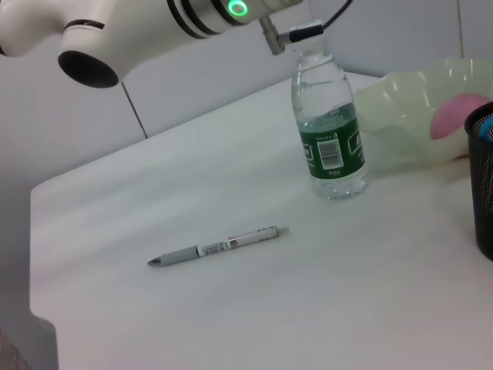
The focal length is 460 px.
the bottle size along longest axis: 0.166 m
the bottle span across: 0.059 m
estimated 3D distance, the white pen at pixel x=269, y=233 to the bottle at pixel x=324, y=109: 0.132 m
